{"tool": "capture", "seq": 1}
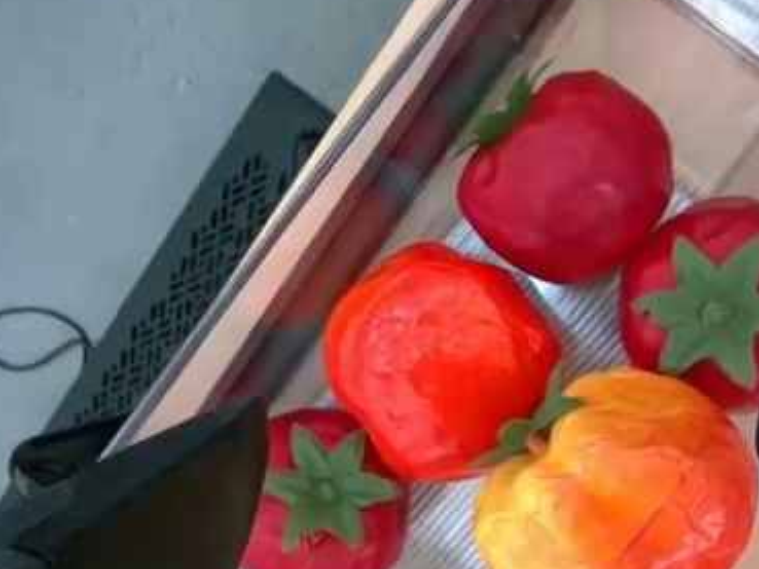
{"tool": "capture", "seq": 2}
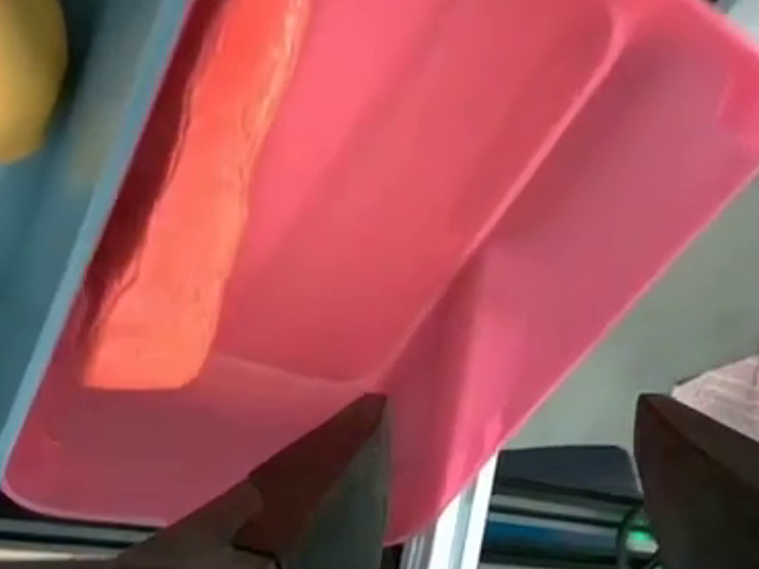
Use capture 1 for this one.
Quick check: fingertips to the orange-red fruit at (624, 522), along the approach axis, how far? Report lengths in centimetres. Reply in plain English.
The forward distance from the fingertips along the tool axis to the orange-red fruit at (624, 522) is 3.3 cm.
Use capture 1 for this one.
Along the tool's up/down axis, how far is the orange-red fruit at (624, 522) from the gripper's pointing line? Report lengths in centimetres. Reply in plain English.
Viewed through the wrist-mounted camera, the orange-red fruit at (624, 522) is displaced vertically from the gripper's boresight by 4.4 cm down.
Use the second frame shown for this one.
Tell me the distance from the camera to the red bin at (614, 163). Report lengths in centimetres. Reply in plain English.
As far as I can tell, the red bin at (614, 163) is 19.6 cm from the camera.
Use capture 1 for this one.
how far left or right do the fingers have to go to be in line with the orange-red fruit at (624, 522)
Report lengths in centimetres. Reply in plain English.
To be in line with the orange-red fruit at (624, 522), the fingertips should slide 3.0 cm to the right.
